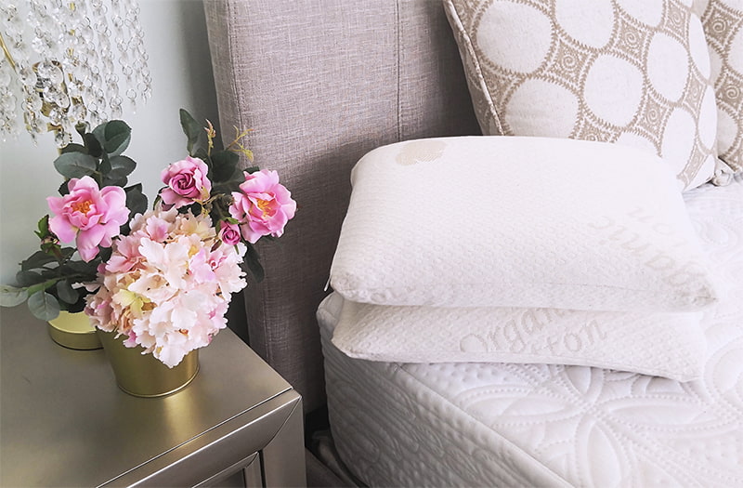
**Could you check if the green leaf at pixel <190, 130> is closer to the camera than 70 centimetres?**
no

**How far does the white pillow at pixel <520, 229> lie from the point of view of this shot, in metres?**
around 1.297 metres

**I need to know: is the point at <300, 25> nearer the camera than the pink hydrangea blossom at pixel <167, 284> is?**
no

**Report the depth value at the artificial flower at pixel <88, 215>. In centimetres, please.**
around 116.2 centimetres

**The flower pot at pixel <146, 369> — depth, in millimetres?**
around 1313 millimetres

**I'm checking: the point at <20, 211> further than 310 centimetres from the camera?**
no

